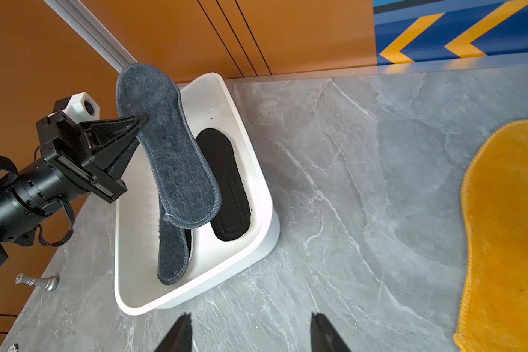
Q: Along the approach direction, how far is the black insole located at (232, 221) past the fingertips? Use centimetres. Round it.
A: 26
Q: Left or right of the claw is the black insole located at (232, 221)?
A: left
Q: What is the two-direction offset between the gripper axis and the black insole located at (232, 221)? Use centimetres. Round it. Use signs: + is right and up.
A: [-3, -13]
